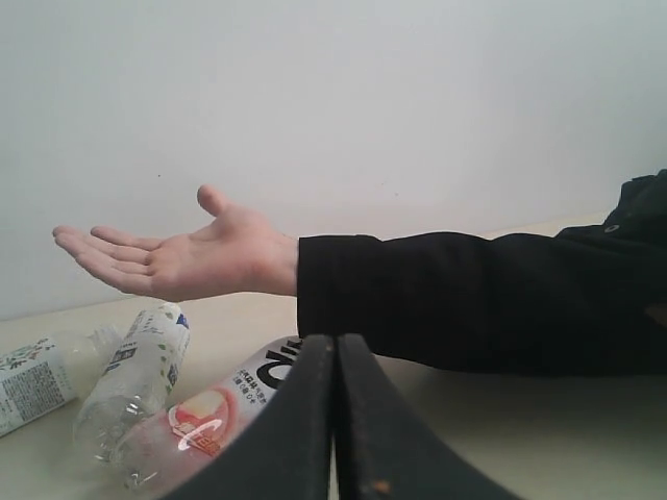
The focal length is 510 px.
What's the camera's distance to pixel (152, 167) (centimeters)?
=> About 61.9 cm.
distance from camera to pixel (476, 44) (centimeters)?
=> About 59.3 cm.
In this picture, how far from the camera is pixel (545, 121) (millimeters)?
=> About 643 mm.
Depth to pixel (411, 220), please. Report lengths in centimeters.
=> About 68.1 cm.
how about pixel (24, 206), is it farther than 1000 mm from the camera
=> No.
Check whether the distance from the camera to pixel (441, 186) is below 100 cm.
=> Yes.
